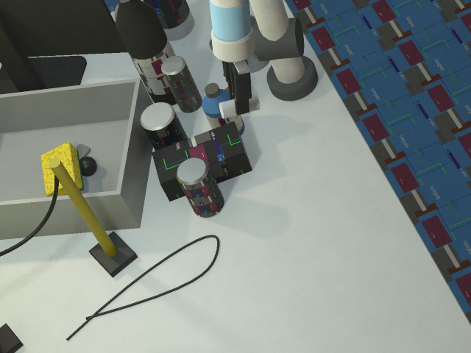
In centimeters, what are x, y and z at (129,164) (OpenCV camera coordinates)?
(-21.3, -2.4, 243.0)

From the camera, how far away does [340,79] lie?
3501mm

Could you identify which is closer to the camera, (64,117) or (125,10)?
(125,10)

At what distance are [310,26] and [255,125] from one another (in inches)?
46.73

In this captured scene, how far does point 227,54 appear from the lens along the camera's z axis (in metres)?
2.017

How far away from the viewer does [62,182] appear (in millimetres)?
2218

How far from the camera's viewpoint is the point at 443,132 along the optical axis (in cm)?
328.7

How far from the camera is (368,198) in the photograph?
7.708 feet

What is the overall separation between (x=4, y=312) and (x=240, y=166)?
555 mm

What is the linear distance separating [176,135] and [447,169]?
0.993 m

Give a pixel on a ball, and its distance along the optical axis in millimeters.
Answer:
[87, 166], 2544 millimeters

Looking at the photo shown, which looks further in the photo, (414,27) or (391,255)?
(414,27)

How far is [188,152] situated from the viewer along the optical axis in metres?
2.457

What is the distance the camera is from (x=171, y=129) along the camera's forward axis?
247.6cm

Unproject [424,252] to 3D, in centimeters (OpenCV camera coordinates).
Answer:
(35.0, 14.1, 224.2)

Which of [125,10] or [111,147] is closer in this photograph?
[125,10]

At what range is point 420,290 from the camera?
7.208 feet

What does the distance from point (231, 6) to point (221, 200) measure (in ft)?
1.852
